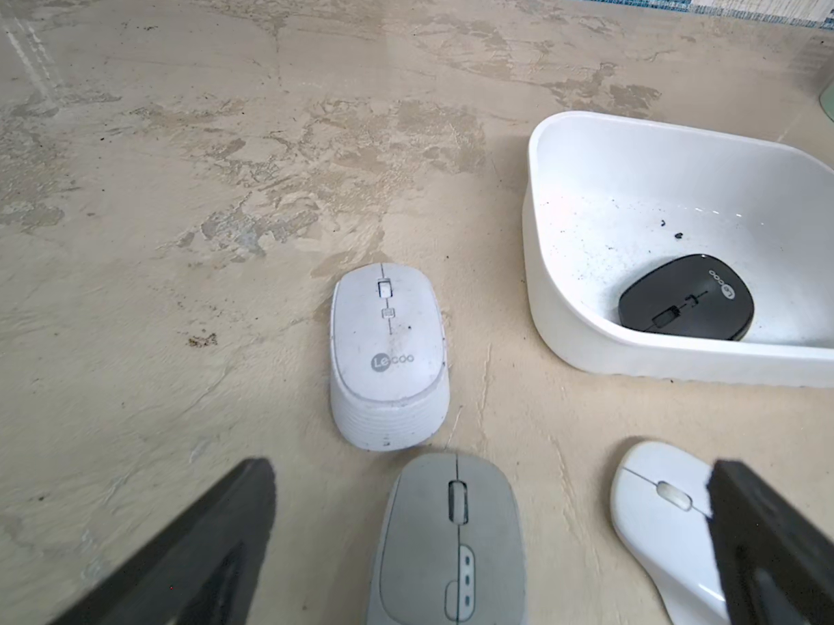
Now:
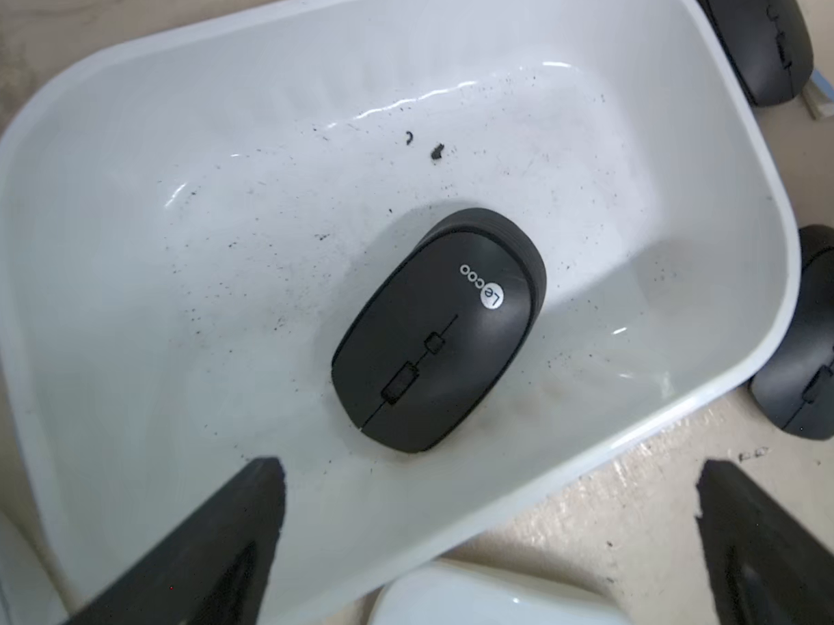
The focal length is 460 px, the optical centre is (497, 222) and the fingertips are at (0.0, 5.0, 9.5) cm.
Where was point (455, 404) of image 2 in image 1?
[707, 336]
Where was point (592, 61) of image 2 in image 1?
[774, 226]
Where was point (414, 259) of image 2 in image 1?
[678, 261]
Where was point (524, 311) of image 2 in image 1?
[747, 311]
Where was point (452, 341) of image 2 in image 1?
[702, 304]
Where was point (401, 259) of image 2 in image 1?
[668, 261]
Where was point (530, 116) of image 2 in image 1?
[734, 240]
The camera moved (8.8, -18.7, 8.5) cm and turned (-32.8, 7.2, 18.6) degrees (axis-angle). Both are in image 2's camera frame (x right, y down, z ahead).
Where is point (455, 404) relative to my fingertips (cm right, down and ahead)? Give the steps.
Match in image 1: (707, 336)
Lens distortion: small
Without the rotation = (707, 336) rotated by (32.8, -7.2, -18.6) degrees = (633, 3)
Shift in y = 3 - 404 = -401 px
Pixels from centre = 3 - 222 = -219 px
Depth = (focal length × move down - pixels from centre × move ahead) / shift = (460 × (-18.7) - (-219) × 8.5) / (-401) = (-8602 - (-1861.5)) / (-401) = -6740.5 / (-401) = 16.8 cm
Right of the camera ≈ -1.5 cm
Down from the camera ≈ 6.3 cm
Offset = (right, down, depth) - fingertips = (-1.5, 6.3, 16.8) - (0.0, 5.0, 9.5) = (-1.5, 1.3, 7.3) cm
Between the fingers? no
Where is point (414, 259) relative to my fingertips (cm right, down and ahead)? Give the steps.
Match in image 1: (678, 261)
Lens distortion: small
Without the rotation = (678, 261) rotated by (32.8, -7.2, -18.6) degrees = (594, -75)
Shift in y = -75 - 259 = -334 px
Pixels from centre = -75 - 222 = -297 px
Depth = (focal length × move down - pixels from centre × move ahead) / shift = (460 × (-18.7) - (-297) × 8.5) / (-334) = (-8602 - (-2524.5)) / (-334) = -6077.5 / (-334) = 18.2 cm
Right of the camera = (x - centre x) × depth / focal length = (414 - 497) × 18.2 / 460 = -3.3 cm
Down from the camera = (y - centre y) × depth / focal length = (259 - 222) × 18.2 / 460 = 1.5 cm
Offset = (right, down, depth) - fingertips = (-3.3, 1.5, 18.2) - (0.0, 5.0, 9.5) = (-3.3, -3.5, 8.7) cm
Between the fingers? no
